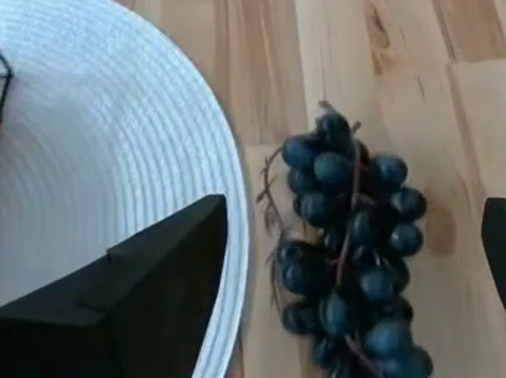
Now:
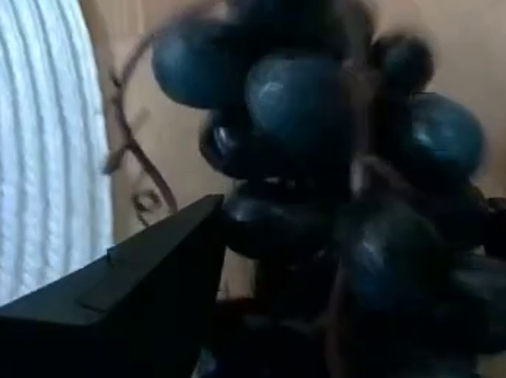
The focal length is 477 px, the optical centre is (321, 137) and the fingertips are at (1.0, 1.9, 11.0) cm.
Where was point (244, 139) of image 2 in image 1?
[311, 181]
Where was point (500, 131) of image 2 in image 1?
[425, 187]
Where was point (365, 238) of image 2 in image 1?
[357, 219]
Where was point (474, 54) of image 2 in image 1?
[411, 148]
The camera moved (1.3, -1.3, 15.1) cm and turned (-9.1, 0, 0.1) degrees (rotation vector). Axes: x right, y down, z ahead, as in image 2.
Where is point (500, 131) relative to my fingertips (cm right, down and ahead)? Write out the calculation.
Match in image 1: (425, 187)
Lens distortion: small
Without the rotation = (425, 187) rotated by (9.1, 0, -0.1) degrees = (425, 111)
Shift in x = 425 - 500 = -75 px
Pixels from centre = 425 - 321 = 104 px
Depth = (focal length * move right - pixels from centre * move ahead) / shift = (477 * 1.3 - 104 * 15.1) / (-75) = (620.1 - 1570.4) / (-75) = -950.3 / (-75) = 12.7 cm
Right of the camera = (x - centre x) * depth / focal length = (500 - 321) * 12.7 / 477 = 4.8 cm
Down from the camera = (y - centre y) * depth / focal length = (131 - 137) * 12.7 / 477 = -0.2 cm
From the fingertips = (right, down, depth) - fingertips = (4.8, -0.2, 12.7) - (1.0, 1.9, 11.0) = (3.8, -2.1, 1.7) cm
Between the fingers? no
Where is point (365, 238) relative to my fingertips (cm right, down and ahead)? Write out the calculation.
Match in image 1: (357, 219)
Lens distortion: small
Without the rotation = (357, 219) rotated by (9.1, 0, -0.1) degrees = (357, 142)
Shift in y = 142 - 238 = -96 px
Pixels from centre = 142 - 137 = 5 px
Depth = (focal length * move down - pixels from centre * move ahead) / shift = (477 * (-1.3) - 5 * 15.1) / (-96) = (-620.1 - 75.5) / (-96) = -695.6 / (-96) = 7.2 cm
Right of the camera = (x - centre x) * depth / focal length = (365 - 321) * 7.2 / 477 = 0.7 cm
Down from the camera = (y - centre y) * depth / focal length = (238 - 137) * 7.2 / 477 = 1.5 cm
From the fingertips = (right, down, depth) - fingertips = (0.7, 1.5, 7.2) - (1.0, 1.9, 11.0) = (-0.3, -0.4, -3.8) cm
Between the fingers? maybe
